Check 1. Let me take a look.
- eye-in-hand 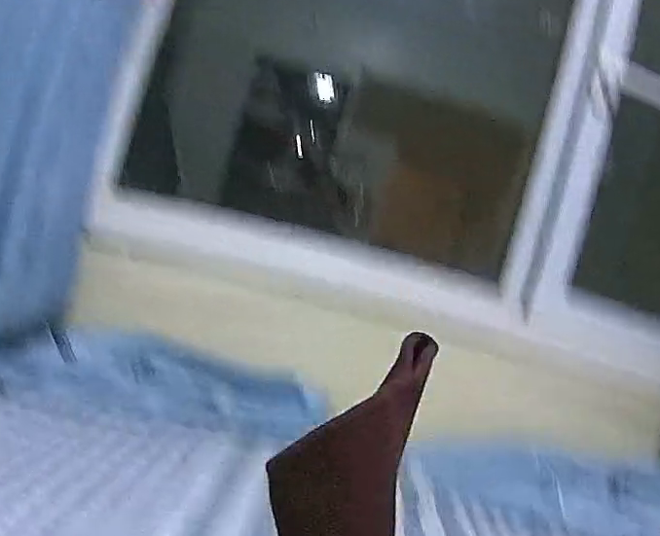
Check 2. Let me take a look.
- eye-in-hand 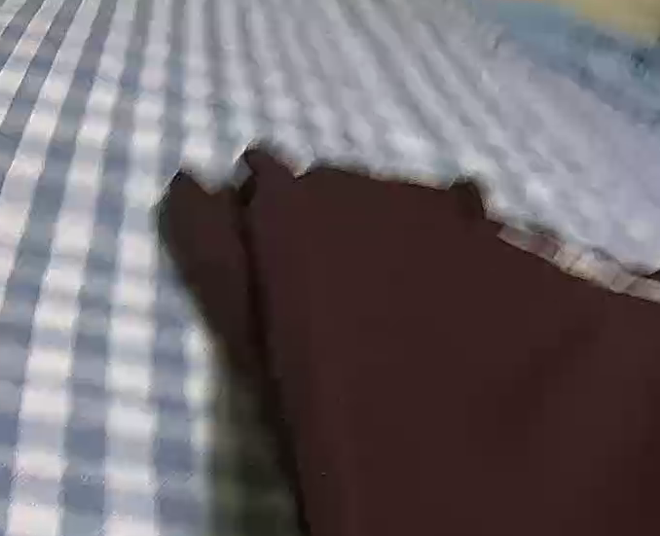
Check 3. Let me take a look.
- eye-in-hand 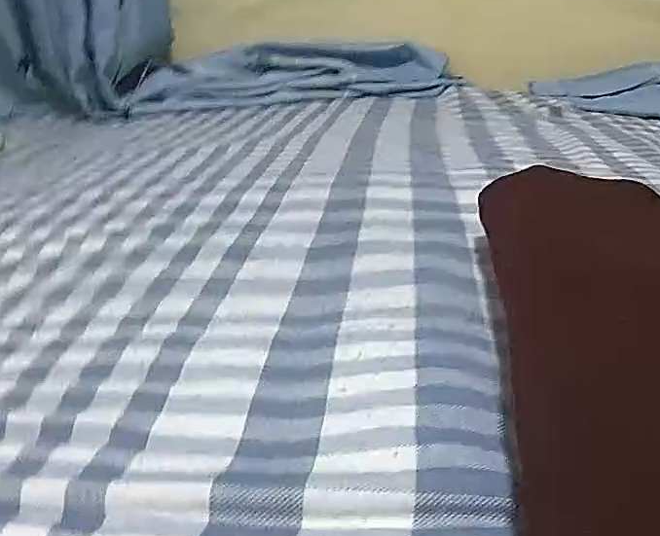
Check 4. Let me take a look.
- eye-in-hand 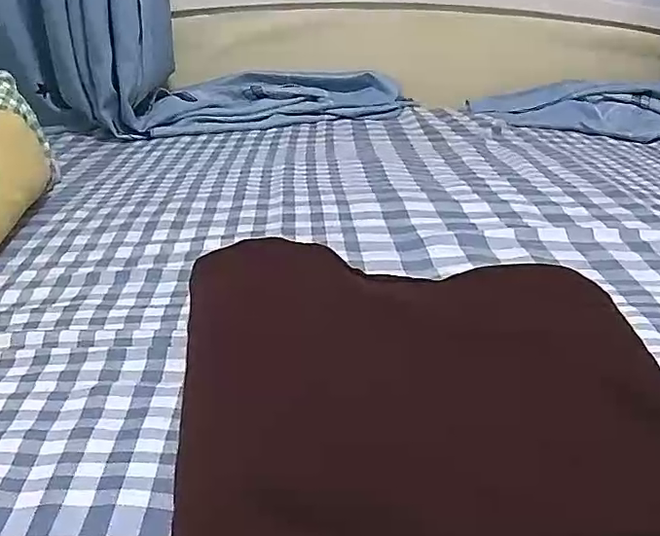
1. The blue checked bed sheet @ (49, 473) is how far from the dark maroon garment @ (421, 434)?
0.21 m
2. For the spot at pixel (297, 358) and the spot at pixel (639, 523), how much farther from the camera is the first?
0.16 m
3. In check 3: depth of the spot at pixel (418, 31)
1.24 m
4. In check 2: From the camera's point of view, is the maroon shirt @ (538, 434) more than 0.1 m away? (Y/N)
Y
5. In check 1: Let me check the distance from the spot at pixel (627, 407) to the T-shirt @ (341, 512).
1.28 m
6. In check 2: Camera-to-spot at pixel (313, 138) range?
0.48 m
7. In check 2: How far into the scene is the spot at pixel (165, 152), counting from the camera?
0.39 m
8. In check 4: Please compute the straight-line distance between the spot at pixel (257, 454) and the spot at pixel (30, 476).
0.13 m
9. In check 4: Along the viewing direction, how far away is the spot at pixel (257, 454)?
0.35 m
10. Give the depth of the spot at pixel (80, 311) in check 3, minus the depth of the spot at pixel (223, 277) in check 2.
0.06 m
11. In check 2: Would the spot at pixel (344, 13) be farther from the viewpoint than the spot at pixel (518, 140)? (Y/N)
Y
